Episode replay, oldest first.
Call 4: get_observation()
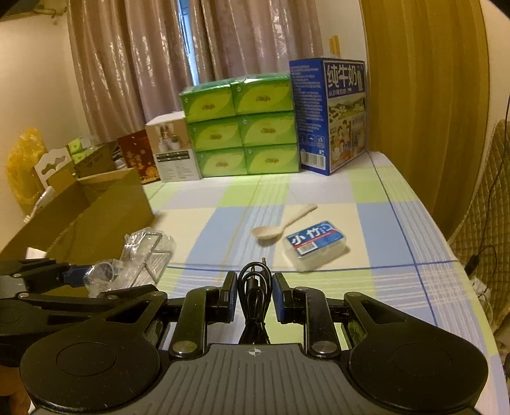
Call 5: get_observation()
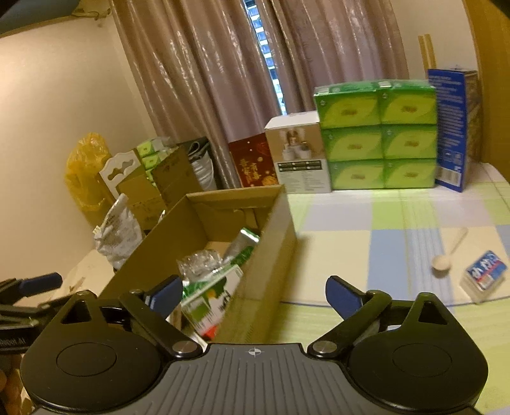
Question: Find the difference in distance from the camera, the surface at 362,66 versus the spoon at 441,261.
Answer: 0.721 m

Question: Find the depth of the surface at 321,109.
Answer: 0.439 m

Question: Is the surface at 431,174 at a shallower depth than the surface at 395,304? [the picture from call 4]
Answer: no

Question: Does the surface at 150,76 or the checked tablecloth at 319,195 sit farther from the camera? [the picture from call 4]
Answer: the surface at 150,76

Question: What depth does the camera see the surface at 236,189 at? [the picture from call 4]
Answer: 0.555 m

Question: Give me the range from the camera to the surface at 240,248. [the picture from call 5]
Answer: 0.422 m

